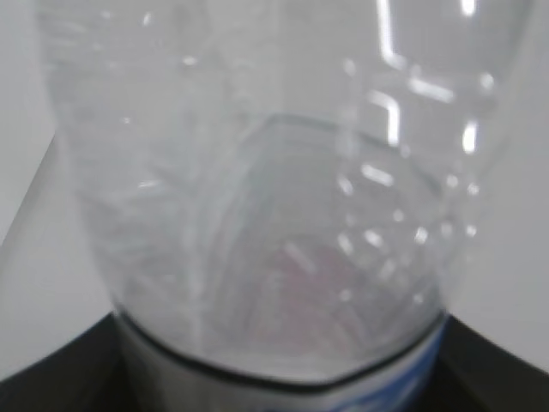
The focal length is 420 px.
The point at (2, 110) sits 203 mm from the camera.
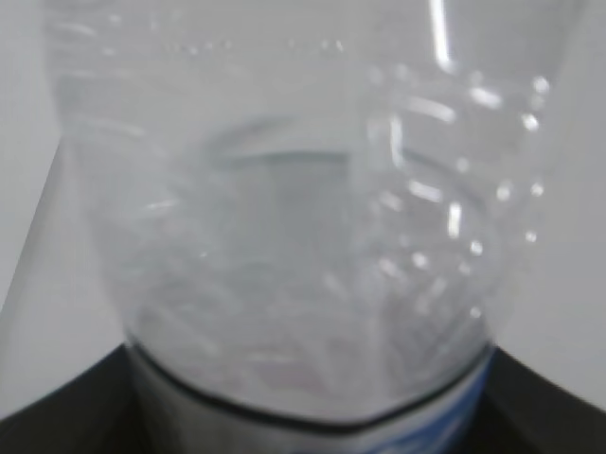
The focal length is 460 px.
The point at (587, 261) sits 311 mm from the camera.
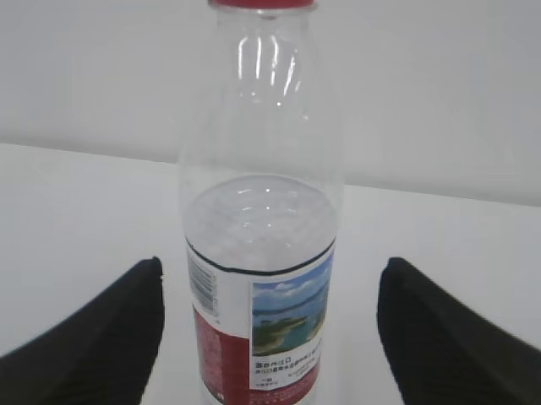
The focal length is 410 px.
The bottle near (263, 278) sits 146 mm from the camera.
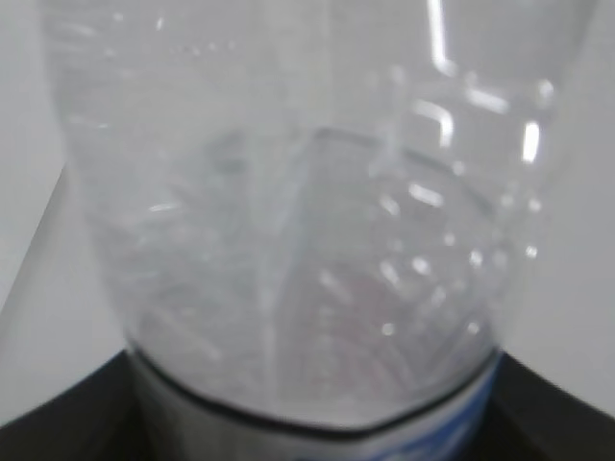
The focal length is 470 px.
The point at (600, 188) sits 211 mm from the camera.
